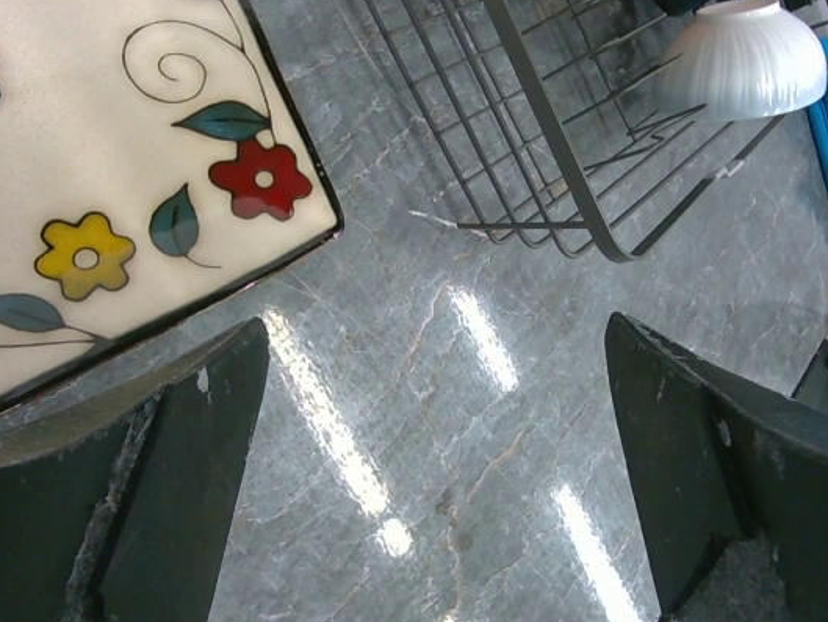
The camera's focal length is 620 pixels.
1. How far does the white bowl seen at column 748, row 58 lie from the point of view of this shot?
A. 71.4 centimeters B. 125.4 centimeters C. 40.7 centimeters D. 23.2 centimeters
C
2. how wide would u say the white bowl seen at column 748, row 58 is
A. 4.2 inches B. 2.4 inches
A
